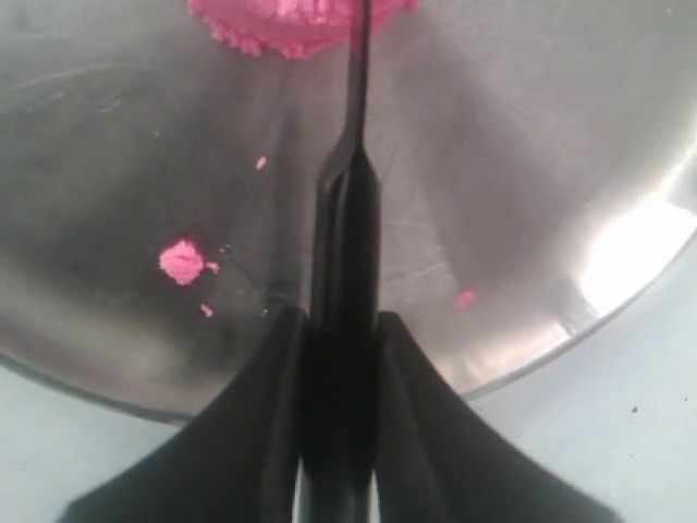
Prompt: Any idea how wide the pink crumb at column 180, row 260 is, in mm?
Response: ~11 mm

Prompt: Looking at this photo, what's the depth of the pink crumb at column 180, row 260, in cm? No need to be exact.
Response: ~14 cm

